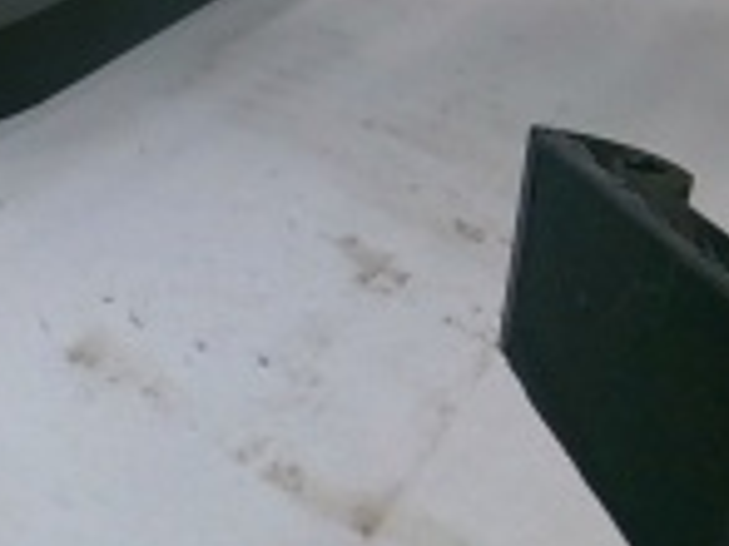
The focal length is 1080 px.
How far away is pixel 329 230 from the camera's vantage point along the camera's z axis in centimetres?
28.0

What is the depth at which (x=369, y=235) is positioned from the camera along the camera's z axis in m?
0.28

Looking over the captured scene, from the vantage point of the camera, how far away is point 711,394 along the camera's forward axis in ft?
0.29

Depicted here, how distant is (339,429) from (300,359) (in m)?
0.02

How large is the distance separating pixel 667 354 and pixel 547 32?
30.3cm

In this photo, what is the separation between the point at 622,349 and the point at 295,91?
241 mm

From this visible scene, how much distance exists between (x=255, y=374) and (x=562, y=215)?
0.14 m

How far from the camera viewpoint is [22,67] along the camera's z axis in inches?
11.40

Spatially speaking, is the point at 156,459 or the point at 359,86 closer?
the point at 156,459

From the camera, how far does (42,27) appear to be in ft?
0.95

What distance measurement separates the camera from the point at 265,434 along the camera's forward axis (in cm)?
22.5

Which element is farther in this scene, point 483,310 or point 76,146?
point 76,146

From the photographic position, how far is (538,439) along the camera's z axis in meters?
0.24

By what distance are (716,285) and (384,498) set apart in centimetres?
14.0

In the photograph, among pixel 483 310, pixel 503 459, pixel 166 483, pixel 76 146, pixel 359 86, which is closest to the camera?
pixel 166 483

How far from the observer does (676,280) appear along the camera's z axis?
0.301 feet

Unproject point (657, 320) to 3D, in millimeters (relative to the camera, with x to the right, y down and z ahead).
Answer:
(22, 4, 94)

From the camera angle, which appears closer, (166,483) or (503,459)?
(166,483)

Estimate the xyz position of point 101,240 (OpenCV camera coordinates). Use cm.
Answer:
(-6.5, -0.8, 26.2)

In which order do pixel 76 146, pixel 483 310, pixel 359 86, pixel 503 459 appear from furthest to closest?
pixel 359 86
pixel 76 146
pixel 483 310
pixel 503 459

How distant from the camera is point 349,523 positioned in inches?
8.38

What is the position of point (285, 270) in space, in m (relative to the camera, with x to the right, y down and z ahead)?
(-0.020, -0.001, 0.265)
